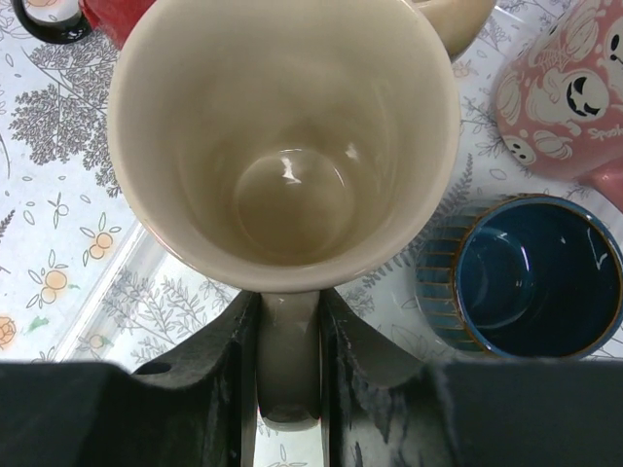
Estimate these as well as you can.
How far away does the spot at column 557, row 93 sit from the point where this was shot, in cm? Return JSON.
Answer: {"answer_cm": 19.4}
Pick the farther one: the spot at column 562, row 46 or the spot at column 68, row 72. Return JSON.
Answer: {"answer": "spot at column 68, row 72"}
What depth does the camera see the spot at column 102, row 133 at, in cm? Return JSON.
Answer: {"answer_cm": 24.7}
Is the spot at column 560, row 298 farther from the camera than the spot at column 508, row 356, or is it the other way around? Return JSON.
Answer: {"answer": "spot at column 560, row 298"}
